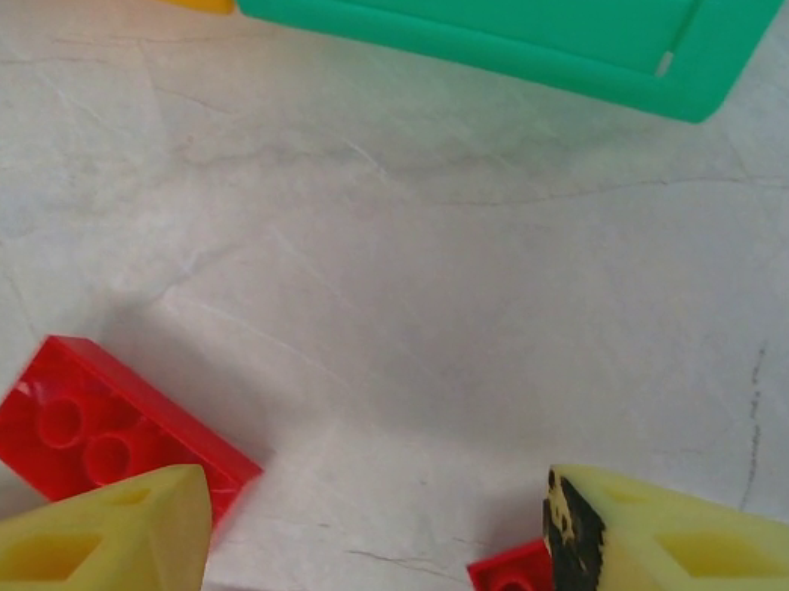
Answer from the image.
If you stood beside the camera facing the same way as the lens, which side is the red lego near (82, 425) on, left or right? -> left
From the viewpoint of someone looking back toward the camera, is the green plastic bin near (637, 6) on their right or left? -> left
